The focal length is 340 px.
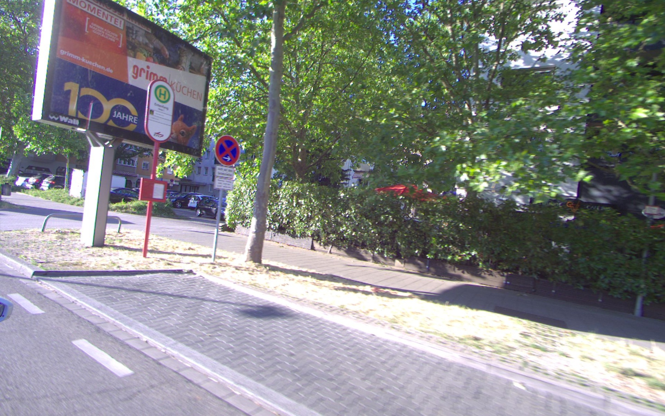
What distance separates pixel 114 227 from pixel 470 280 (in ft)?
41.2

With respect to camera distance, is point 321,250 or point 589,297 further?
point 321,250

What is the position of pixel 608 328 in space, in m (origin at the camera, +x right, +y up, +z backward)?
(5.32, -2.07, -6.63)

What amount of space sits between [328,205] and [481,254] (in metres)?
5.16

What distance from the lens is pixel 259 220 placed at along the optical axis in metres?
7.29

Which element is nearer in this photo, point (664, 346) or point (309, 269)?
point (664, 346)

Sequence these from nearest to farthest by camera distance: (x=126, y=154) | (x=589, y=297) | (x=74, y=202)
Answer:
(x=589, y=297)
(x=74, y=202)
(x=126, y=154)

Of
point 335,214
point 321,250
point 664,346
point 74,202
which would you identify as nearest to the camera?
point 664,346

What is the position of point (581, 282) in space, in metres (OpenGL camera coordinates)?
(6.46, -1.63, -8.94)

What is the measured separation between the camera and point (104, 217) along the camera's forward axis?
26.0 ft

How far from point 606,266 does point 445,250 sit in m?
3.81

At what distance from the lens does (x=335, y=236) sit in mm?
12241

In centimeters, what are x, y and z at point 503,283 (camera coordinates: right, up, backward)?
(478, -178, -962)

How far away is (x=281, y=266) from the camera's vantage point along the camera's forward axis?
27.4 feet

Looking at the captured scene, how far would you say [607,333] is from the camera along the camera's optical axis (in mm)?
6269

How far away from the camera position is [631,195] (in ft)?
44.6

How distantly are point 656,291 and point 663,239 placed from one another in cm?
117

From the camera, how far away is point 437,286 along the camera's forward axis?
8.87m

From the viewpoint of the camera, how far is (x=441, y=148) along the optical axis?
617 centimetres

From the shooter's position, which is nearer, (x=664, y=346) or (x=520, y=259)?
(x=664, y=346)

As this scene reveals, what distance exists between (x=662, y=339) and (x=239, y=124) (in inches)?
433

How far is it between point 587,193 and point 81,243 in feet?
58.5

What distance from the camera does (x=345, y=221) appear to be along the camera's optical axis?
11.5 meters
